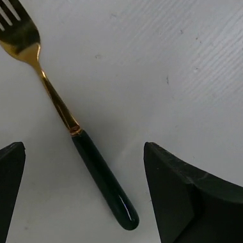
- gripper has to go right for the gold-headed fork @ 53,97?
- No.
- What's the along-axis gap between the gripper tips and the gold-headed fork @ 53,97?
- About 0.029 m.
